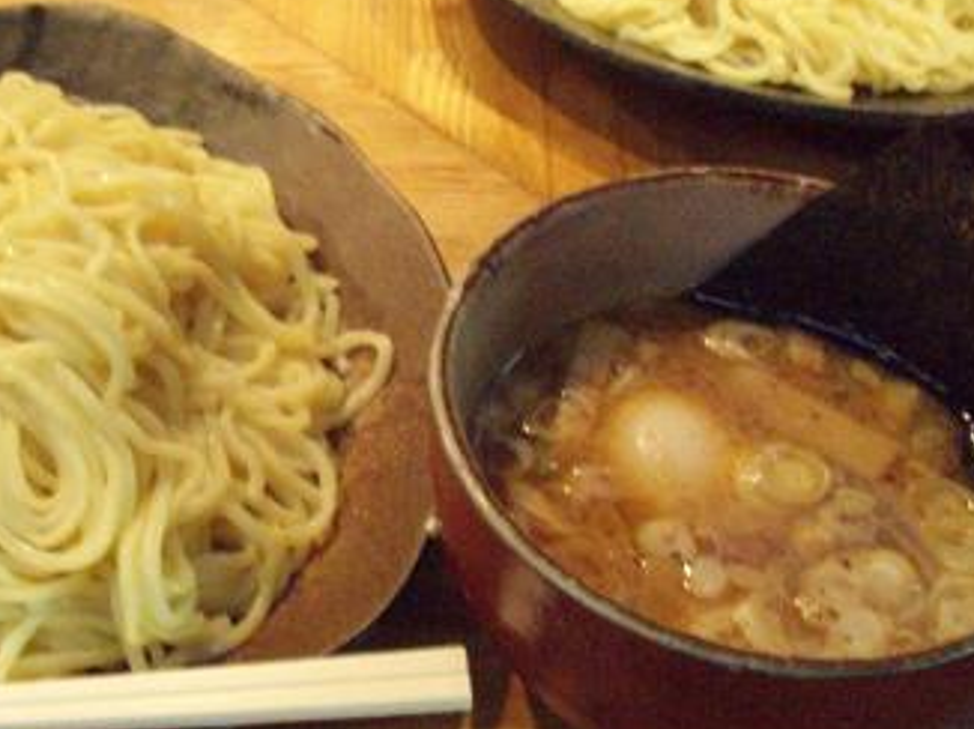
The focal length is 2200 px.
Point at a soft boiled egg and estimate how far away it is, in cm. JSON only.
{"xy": [664, 446], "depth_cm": 46.4}
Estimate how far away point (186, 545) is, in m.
0.52
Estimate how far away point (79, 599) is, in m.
0.52
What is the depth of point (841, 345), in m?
0.49
